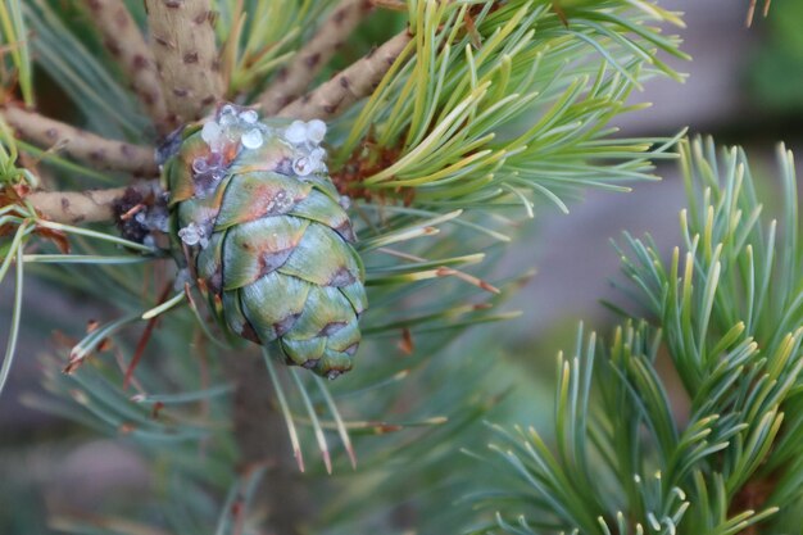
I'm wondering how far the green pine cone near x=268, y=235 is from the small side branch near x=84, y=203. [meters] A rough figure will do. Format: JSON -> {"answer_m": 0.05}
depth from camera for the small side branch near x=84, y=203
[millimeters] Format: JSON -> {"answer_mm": 286}
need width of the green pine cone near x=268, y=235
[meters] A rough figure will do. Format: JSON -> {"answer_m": 0.03}
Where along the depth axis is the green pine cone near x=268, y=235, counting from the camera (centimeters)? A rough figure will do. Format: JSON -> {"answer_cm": 26}
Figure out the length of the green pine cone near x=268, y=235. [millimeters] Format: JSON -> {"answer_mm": 56}
